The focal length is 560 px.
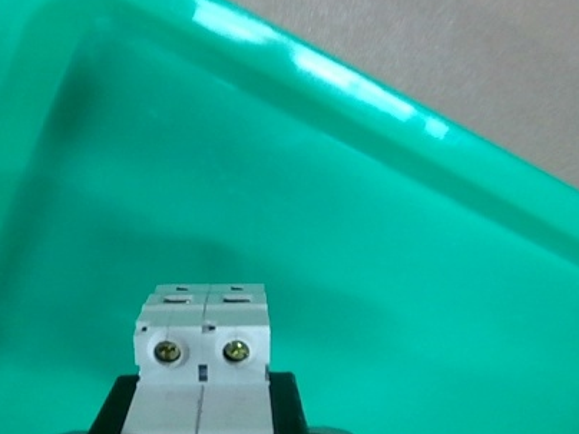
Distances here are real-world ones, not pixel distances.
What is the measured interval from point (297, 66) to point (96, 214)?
95 mm

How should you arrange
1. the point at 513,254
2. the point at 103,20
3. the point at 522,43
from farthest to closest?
the point at 513,254 > the point at 522,43 > the point at 103,20

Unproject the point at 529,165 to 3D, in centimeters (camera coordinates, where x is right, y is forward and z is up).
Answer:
(7.8, 18.8, 1.7)

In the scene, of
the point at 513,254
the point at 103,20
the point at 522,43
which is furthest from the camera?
the point at 513,254

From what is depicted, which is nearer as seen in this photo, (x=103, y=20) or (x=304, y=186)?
(x=103, y=20)

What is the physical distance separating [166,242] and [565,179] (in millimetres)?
157

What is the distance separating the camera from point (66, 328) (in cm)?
21.9

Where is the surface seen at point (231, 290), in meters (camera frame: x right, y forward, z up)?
(-0.019, 0.175, -0.023)

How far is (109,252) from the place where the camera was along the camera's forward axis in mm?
211

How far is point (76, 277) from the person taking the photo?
213 millimetres

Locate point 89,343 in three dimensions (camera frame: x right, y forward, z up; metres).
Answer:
(-0.082, 0.222, -0.052)

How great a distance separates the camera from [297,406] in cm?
14.0

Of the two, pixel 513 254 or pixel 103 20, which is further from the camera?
pixel 513 254

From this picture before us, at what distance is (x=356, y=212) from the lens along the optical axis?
0.22m

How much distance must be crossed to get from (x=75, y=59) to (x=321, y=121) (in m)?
0.09

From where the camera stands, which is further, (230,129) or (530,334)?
(530,334)

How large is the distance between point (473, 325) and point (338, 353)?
56 mm

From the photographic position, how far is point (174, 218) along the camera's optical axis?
210mm

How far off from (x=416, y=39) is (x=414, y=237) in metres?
0.07

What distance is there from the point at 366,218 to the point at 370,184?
1.4 cm

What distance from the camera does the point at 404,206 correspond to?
0.716ft

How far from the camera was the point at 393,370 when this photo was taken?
0.785 feet

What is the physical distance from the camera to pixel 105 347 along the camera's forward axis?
223mm
